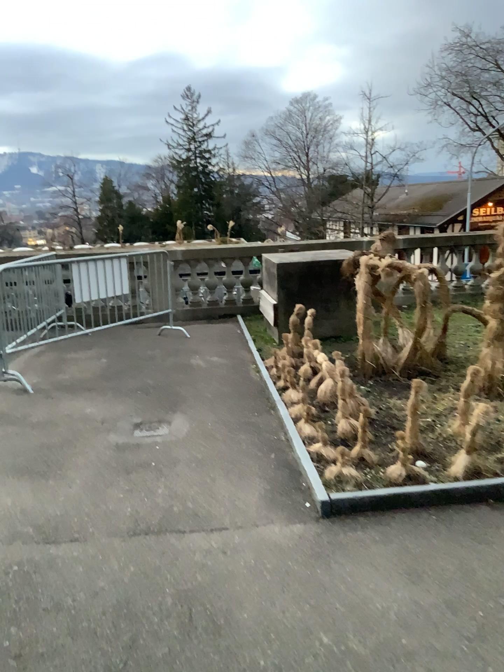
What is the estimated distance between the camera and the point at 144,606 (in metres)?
2.20

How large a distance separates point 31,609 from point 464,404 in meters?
2.60

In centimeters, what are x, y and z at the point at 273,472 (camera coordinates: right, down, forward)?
(13, 86, 335)

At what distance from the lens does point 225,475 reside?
333cm

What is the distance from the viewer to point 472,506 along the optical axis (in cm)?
284

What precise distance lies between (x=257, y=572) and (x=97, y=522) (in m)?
0.91

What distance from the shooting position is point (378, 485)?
9.68ft

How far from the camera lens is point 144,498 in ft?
10.0

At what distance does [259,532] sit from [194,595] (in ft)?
1.73

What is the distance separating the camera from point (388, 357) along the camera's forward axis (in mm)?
4844

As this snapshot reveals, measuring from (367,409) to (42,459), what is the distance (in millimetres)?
2210

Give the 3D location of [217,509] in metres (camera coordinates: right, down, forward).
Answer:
(-0.17, 0.95, 2.94)

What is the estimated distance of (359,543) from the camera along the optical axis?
8.44 ft

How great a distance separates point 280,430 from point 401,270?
1884 mm

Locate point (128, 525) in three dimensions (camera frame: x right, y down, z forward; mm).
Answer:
(-612, 982, 2795)

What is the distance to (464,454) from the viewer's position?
123 inches

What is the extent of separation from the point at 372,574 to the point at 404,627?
31cm

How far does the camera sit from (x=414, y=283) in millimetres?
4688
